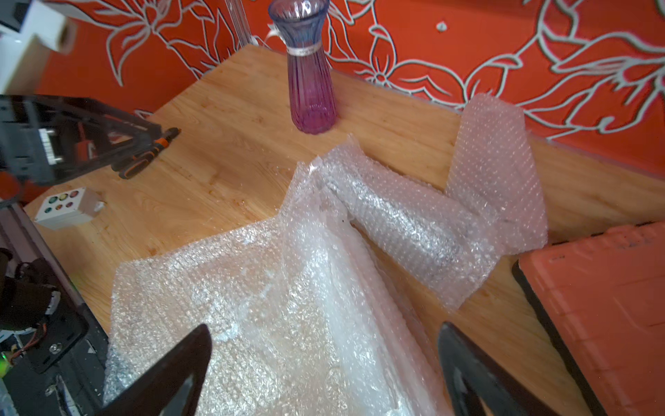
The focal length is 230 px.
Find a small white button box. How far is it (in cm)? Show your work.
Position in the image: (68, 208)
Opposite edges: (64, 192), (73, 225)
Span in pixels = √((73 − 64)² + (225 − 192)²) = 34 px
Physical span ≈ 6.5 cm
Distance from the camera = focal length × physical span / span in pixels = 230 × 6.5 / 34 = 44.0 cm
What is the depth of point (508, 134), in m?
0.355
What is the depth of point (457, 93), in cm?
55.6
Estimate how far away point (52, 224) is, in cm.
46.0
